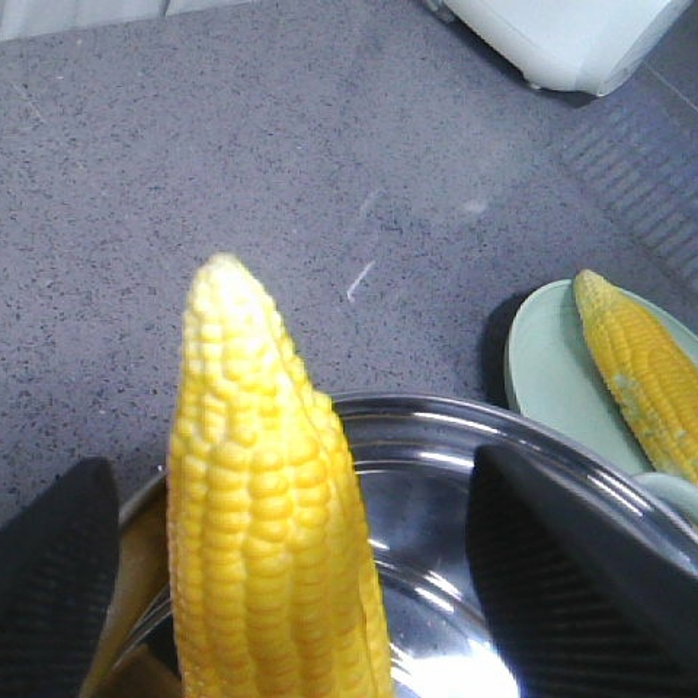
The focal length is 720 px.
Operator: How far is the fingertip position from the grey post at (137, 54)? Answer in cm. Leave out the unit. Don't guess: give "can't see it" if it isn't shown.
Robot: can't see it
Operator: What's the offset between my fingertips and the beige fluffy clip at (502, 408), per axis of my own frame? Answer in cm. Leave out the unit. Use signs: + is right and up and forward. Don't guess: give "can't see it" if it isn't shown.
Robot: can't see it
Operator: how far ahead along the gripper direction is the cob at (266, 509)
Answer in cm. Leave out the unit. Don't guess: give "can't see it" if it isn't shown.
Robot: 1.3
